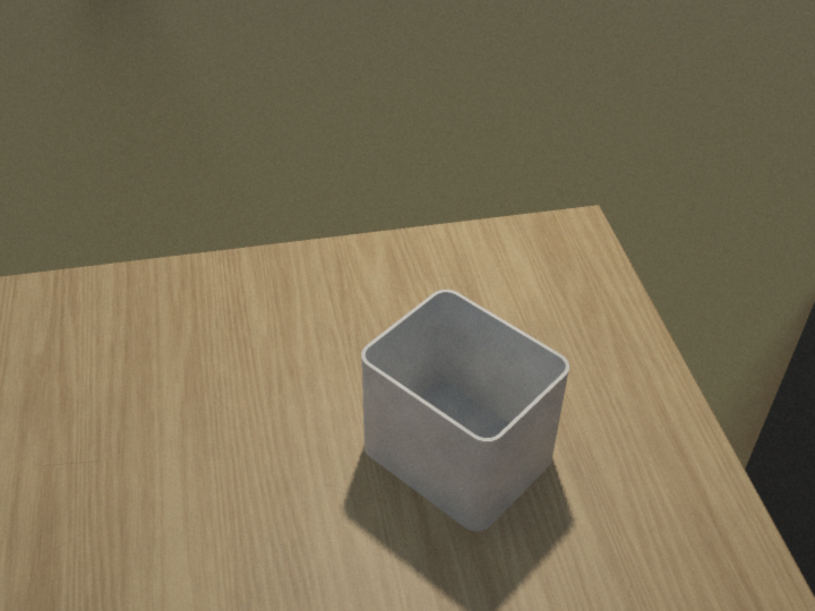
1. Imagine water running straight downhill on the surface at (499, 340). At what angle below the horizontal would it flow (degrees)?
about 90 deg
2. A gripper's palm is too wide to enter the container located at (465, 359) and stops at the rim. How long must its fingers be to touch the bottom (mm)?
about 100 mm
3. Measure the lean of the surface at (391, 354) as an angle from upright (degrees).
about 0 deg
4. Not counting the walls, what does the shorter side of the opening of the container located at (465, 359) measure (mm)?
about 92 mm
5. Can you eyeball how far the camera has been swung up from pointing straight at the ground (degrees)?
about 46 deg
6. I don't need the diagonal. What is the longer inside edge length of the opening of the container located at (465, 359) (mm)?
about 114 mm
